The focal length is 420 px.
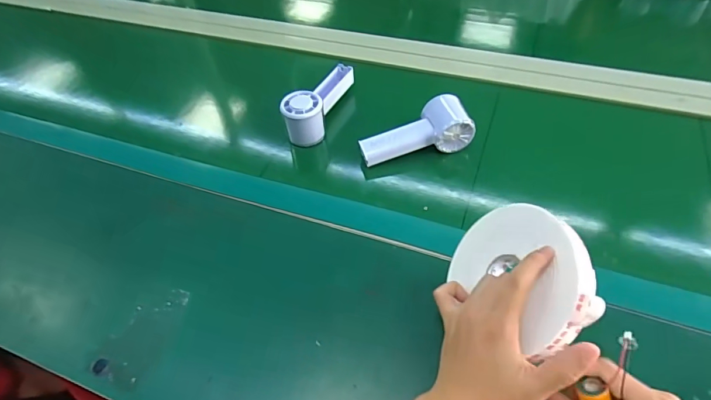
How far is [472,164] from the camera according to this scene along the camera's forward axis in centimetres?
96.4

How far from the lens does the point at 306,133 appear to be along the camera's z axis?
589 millimetres

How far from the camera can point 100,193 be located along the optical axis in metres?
0.521

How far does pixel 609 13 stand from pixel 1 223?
48.19 inches

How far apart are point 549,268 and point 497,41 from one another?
0.869 metres

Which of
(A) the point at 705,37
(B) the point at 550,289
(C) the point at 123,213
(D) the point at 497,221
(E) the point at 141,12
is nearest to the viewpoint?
(B) the point at 550,289

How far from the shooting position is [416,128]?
0.559m

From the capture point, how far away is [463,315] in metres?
0.355

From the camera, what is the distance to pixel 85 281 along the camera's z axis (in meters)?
0.474

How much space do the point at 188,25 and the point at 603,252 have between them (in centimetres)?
106.6

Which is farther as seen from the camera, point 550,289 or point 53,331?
point 53,331

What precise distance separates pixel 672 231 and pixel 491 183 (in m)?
0.609

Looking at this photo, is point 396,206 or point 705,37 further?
point 705,37

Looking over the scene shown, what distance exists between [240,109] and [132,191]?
3.777 feet

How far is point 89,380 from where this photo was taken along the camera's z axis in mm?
407

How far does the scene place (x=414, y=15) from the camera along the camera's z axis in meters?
1.096

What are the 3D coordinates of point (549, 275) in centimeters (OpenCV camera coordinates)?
(15.4, 6.0, 33.0)

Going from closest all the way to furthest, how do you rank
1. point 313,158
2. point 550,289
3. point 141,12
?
point 550,289 < point 313,158 < point 141,12

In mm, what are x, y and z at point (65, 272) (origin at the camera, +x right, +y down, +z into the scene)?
(-341, 85, 488)

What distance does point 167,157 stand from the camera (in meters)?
0.644

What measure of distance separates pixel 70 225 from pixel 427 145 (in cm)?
45.9

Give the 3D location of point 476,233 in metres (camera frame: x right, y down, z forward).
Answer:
(0.119, 0.033, 0.410)

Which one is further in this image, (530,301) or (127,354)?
(127,354)
